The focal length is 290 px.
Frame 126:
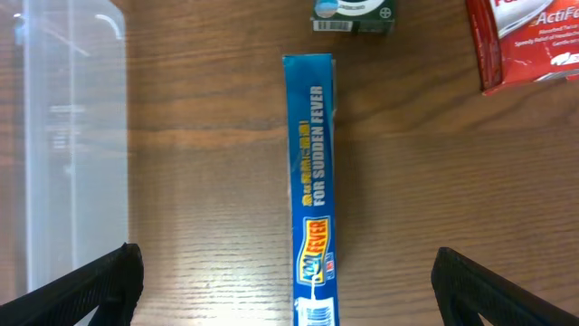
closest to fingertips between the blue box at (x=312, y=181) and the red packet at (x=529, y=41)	the blue box
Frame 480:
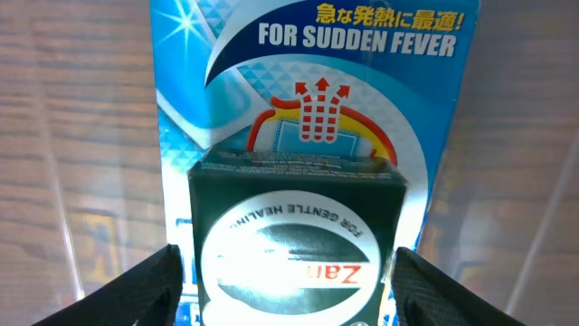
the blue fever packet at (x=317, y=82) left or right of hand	right
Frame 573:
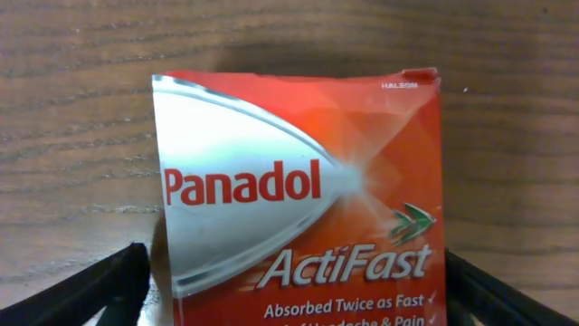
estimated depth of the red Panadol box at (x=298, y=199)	2.7 inches
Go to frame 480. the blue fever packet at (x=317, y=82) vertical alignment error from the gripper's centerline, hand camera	up by 2.1 inches
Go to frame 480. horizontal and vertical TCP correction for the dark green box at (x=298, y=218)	right by 0.1 inches; up by 0.9 inches
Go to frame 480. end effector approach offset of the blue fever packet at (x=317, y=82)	1.1 inches
